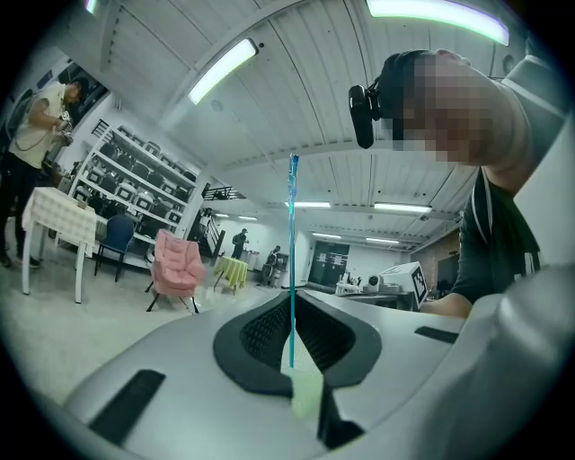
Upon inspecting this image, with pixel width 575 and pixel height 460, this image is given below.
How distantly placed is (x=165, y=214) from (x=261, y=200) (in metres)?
3.058

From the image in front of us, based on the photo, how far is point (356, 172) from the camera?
7.796 feet

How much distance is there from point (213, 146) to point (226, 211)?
10.620 ft

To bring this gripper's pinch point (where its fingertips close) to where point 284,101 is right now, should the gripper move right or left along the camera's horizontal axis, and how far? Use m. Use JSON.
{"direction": "left", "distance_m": 0.071}

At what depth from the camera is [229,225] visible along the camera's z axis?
18.647ft

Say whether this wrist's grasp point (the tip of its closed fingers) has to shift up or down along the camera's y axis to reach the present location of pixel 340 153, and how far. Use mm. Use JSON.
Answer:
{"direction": "up", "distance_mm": 1218}

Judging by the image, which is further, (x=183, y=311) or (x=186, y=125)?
(x=186, y=125)

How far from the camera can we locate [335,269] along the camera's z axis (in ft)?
17.697

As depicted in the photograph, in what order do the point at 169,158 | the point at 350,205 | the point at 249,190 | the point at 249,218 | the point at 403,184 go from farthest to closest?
the point at 249,218, the point at 249,190, the point at 350,205, the point at 403,184, the point at 169,158

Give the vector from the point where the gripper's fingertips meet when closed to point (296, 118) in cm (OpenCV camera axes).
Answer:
(10.7, -165.7, 154.6)

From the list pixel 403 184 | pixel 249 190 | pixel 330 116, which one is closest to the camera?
pixel 330 116

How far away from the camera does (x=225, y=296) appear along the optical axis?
2.296 meters

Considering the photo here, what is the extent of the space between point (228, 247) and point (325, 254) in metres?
4.166

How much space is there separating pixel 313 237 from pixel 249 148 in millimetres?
4250

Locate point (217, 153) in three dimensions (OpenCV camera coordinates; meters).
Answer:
(-1.651, -1.743, 2.707)

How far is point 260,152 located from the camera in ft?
8.246

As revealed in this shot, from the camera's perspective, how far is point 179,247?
1595mm

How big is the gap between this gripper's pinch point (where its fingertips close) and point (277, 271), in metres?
4.961

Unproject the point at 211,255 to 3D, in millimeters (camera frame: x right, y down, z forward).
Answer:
(-3336, 1192, 5327)

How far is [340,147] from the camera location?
183.7 centimetres

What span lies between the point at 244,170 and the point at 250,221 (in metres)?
2.773

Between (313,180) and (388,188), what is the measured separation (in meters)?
1.671

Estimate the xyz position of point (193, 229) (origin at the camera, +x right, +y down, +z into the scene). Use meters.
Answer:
(-3.771, 0.061, 4.724)

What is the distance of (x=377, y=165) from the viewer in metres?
2.023

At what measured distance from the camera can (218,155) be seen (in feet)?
9.205

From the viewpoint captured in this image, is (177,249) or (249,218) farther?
(249,218)

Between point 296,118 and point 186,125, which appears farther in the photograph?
point 186,125
